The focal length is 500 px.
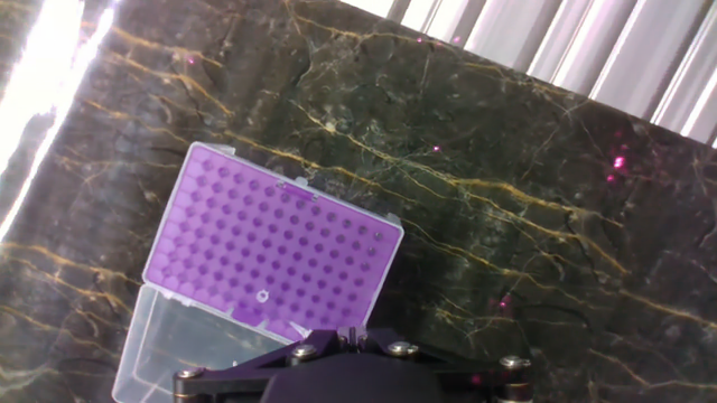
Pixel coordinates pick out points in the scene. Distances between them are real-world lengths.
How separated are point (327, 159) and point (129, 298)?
157mm

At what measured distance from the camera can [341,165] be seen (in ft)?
1.019

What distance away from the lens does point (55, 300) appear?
33.1 cm

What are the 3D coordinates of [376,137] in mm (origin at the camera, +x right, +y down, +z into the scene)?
(9, -36, 308)

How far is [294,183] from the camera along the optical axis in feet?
0.880

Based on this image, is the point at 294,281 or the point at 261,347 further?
the point at 261,347

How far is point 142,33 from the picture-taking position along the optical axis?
0.310m

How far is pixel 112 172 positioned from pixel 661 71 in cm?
33.6

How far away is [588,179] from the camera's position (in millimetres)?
302

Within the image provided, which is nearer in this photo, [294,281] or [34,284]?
[294,281]

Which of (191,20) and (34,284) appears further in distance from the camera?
(34,284)

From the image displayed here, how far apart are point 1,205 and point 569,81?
362mm

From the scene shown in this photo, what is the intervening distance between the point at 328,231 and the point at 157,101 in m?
0.141

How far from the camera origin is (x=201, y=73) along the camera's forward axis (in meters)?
0.311

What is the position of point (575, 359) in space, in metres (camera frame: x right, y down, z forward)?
(0.131, 0.100, 0.313)

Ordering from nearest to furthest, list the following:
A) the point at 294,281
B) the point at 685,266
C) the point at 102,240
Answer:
the point at 294,281, the point at 685,266, the point at 102,240

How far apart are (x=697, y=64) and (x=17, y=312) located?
0.448 metres

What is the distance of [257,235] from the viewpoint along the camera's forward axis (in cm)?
27.2

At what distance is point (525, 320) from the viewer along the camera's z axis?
31.3 cm

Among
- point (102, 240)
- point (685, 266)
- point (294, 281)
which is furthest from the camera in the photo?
point (102, 240)

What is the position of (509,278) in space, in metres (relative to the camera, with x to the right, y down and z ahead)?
(0.090, 0.050, 0.311)

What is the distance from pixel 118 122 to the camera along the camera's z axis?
0.317 meters

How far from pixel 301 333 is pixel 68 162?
18.6 centimetres
